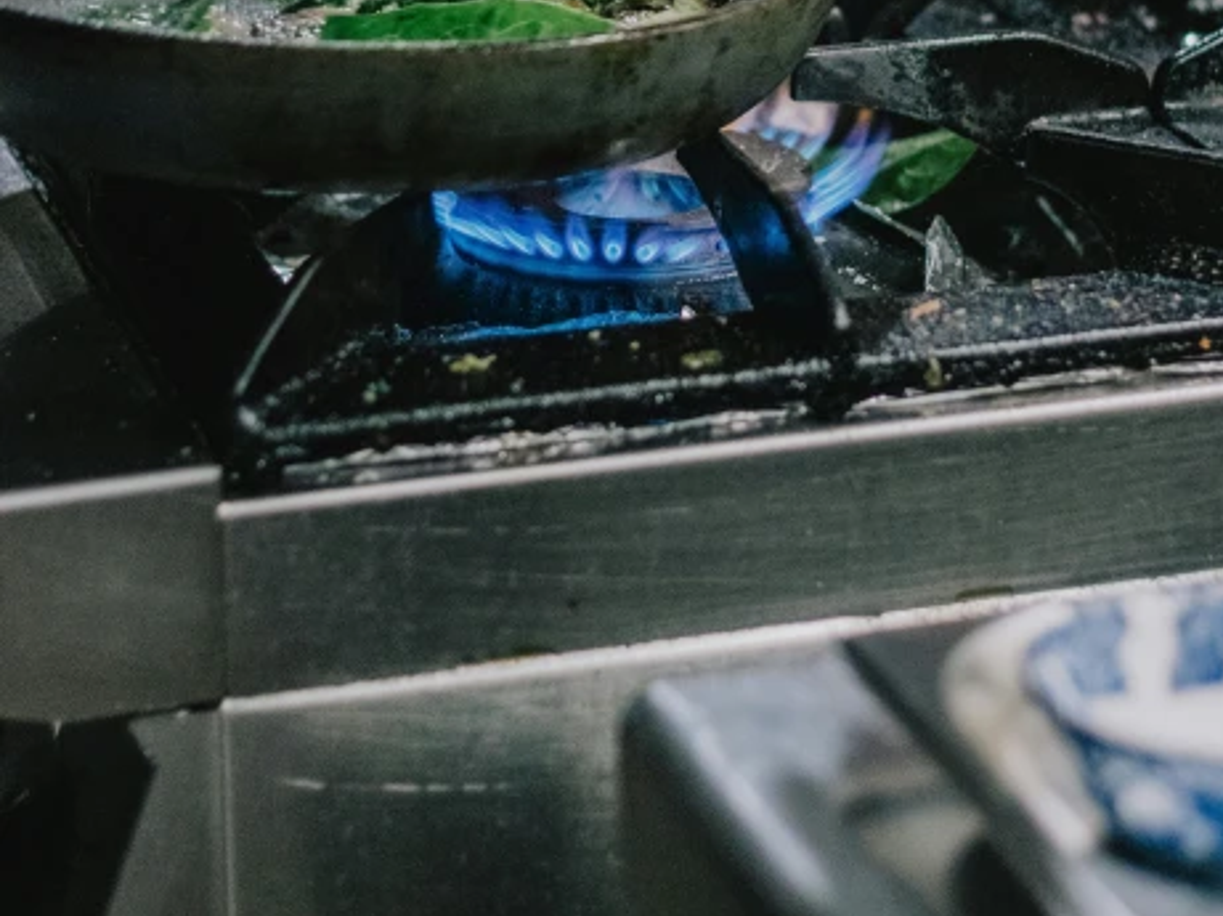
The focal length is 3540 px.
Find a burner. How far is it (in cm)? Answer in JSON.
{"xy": [656, 208], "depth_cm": 98.1}
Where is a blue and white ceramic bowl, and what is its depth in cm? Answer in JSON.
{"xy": [1213, 728], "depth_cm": 71.9}
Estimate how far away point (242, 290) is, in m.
0.913
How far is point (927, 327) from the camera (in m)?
0.914
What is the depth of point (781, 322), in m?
0.909
